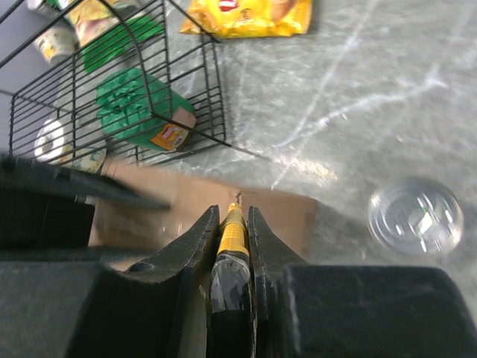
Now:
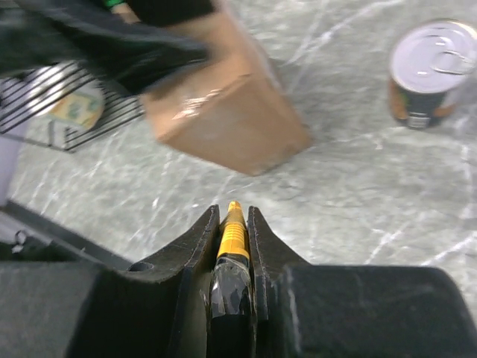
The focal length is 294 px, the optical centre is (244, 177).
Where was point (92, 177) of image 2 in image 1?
hidden
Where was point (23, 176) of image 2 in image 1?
hidden
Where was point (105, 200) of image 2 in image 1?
hidden
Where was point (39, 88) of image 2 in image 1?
[43, 140]
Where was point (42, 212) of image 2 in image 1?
hidden
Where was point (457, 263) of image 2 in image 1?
out of view
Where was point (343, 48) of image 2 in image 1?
[337, 140]
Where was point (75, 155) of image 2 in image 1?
hidden
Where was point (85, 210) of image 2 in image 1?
hidden
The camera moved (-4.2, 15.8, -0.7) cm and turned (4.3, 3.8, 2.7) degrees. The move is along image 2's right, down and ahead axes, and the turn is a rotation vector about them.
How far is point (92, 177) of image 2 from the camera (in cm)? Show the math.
Match in image 1: hidden, so can't triangulate
Depth ≈ 61.6 cm
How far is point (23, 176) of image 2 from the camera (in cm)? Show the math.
Match in image 1: hidden, so can't triangulate
Depth ≈ 73.7 cm
